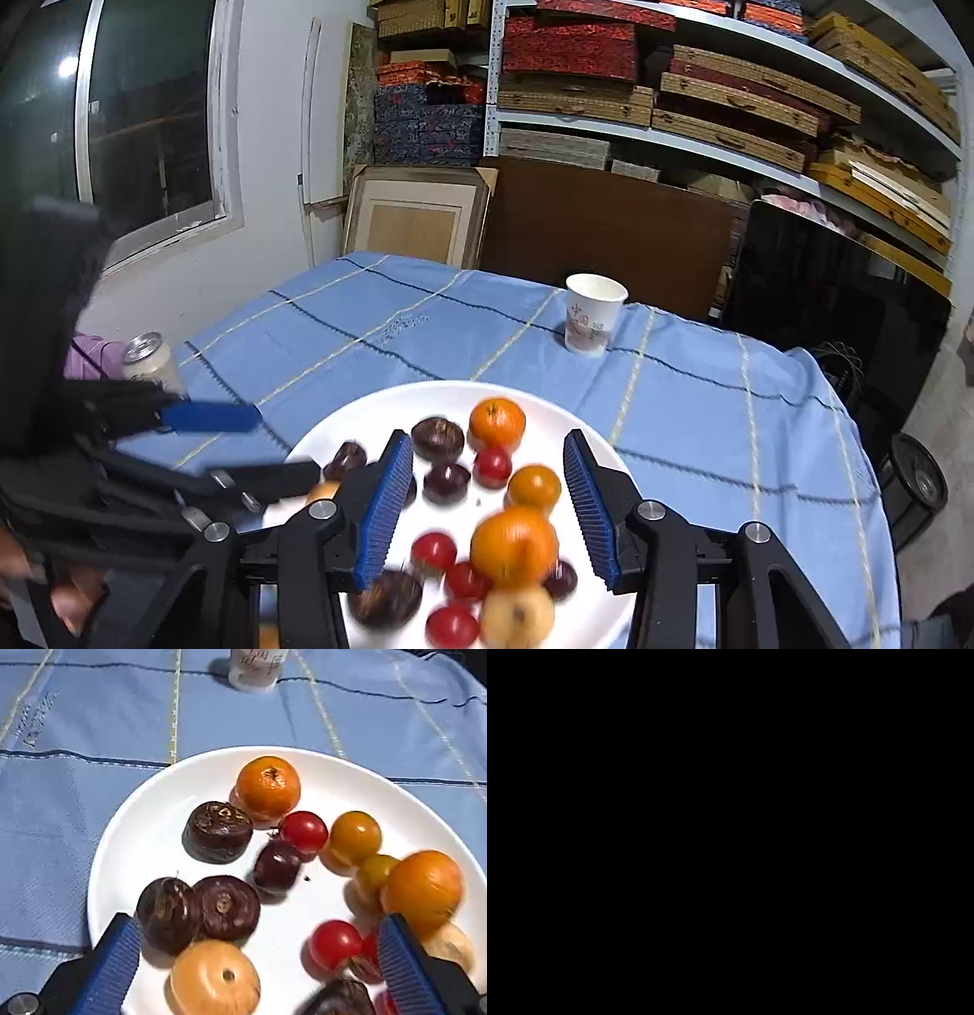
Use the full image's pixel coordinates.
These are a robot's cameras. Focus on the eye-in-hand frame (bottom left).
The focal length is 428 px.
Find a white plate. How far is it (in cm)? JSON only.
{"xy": [126, 856], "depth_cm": 23.0}
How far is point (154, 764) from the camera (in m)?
0.33
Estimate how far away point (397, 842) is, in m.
0.31
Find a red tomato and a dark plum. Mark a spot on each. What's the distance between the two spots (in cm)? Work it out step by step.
Red tomato: at (305, 832), depth ≈ 26.6 cm
Dark plum: at (276, 865), depth ≈ 24.4 cm
Offset across the image ≈ 2.5 cm
Depth offset = 26.6 - 24.4 = 2.2 cm
Distance = √(offset across the image² + depth offset²) = √(2.5² + 2.2²) = 3.3 cm
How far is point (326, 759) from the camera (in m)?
0.33
